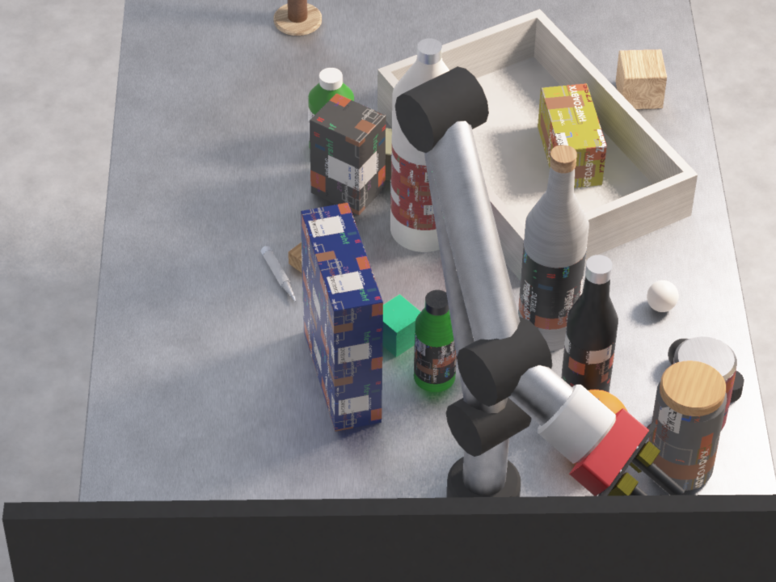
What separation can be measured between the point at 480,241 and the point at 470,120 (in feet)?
0.413

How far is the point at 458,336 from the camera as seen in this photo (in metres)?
2.383

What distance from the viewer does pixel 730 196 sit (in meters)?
4.106

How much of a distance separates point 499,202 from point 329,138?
0.765 ft

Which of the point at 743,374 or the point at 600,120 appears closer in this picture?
the point at 743,374

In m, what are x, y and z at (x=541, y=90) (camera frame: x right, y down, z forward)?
(0.206, -0.270, 2.954)

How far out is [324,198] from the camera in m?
2.909

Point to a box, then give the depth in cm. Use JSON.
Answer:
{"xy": [347, 153], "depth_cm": 282.1}

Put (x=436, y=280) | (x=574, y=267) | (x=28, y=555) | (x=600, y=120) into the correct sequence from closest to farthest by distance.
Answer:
(x=28, y=555) < (x=574, y=267) < (x=436, y=280) < (x=600, y=120)

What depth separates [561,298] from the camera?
8.740 ft

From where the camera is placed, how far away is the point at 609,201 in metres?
2.910

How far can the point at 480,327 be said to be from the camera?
2.194 metres

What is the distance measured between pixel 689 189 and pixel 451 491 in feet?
1.894

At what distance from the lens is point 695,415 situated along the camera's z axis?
2482mm

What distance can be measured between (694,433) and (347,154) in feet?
2.017

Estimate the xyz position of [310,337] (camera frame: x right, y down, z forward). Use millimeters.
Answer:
(-95, 57, 2697)

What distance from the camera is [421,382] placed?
2.681 metres

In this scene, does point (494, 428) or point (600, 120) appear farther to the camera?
point (600, 120)
